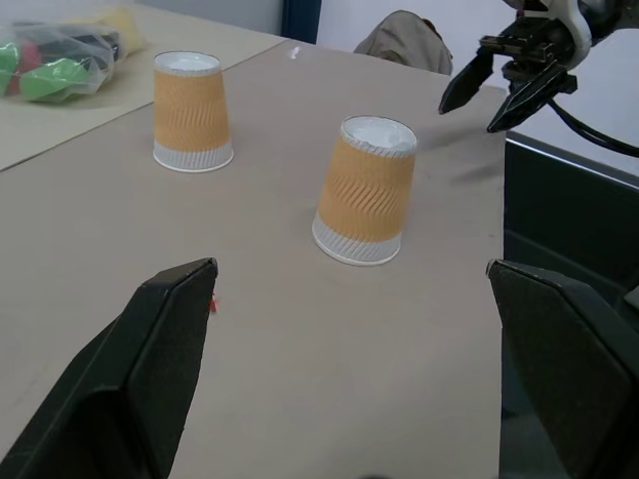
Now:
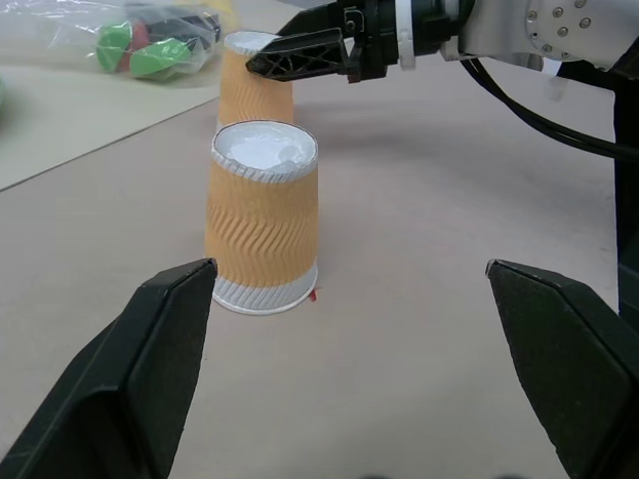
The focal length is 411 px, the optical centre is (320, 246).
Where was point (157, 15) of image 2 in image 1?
[48, 35]
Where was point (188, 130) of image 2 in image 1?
[86, 154]
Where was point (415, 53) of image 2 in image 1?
moved
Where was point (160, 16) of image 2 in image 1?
[52, 36]
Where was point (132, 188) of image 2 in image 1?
[23, 218]
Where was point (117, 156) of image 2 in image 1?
[6, 186]
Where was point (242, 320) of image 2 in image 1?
hidden
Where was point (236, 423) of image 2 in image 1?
hidden
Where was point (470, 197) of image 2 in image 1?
hidden
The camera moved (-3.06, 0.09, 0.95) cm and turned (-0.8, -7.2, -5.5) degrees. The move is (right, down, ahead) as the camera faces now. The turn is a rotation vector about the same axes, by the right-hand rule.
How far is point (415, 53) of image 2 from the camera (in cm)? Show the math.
Match in image 1: it moved, so can't triangulate
Estimated depth ≈ 29.2 cm
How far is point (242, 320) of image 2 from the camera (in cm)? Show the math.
Match in image 1: hidden, so can't triangulate
Estimated depth ≈ 21.9 cm
